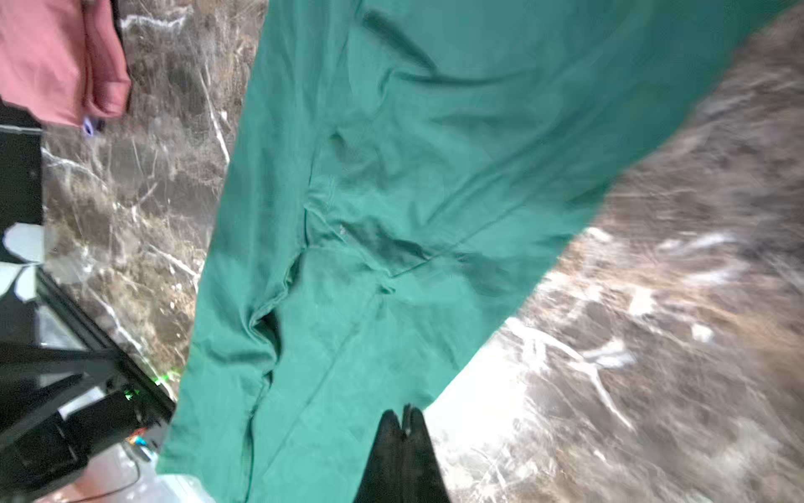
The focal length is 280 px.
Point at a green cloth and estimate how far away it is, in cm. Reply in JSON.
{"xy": [445, 126], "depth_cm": 19.3}
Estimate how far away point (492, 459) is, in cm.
21.9
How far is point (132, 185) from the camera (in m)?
0.349
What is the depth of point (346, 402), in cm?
26.6
